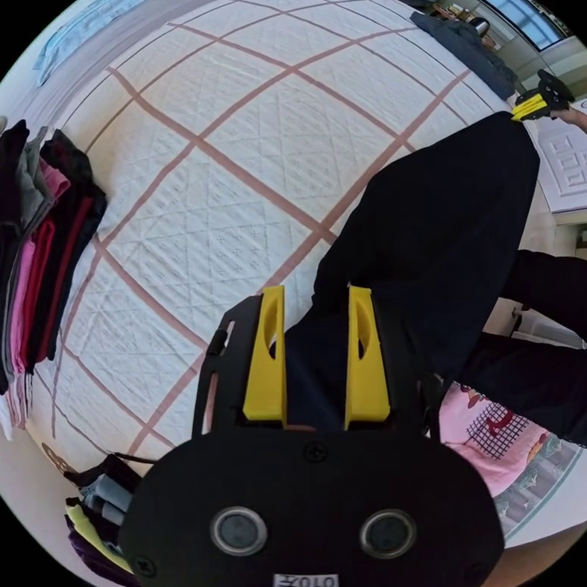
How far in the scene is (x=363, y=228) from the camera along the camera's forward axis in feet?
0.715

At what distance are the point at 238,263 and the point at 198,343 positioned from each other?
4.08 inches

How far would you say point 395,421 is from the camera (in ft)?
0.181

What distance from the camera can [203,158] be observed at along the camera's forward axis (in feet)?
0.688

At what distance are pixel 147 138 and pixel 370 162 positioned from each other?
12.15 inches

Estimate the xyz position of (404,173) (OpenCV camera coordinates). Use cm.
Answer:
(13.7, -15.1, 21.2)

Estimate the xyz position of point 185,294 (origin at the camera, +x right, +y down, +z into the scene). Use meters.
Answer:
(-0.123, 0.002, 0.221)

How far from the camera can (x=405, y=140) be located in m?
0.221

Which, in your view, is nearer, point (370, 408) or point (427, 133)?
point (370, 408)

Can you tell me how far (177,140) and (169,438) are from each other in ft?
1.366

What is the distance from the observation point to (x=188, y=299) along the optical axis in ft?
0.726

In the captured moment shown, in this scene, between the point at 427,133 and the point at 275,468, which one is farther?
the point at 427,133

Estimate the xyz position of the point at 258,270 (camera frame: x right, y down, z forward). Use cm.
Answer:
(-3.8, -2.5, 22.2)

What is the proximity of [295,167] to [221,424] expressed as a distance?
0.246 metres

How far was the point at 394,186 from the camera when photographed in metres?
0.213

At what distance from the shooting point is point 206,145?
0.683 ft

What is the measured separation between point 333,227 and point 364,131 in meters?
0.148

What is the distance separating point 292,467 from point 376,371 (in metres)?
0.046

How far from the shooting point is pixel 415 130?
0.220m

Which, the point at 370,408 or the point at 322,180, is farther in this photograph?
the point at 322,180

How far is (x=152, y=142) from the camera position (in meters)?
0.204
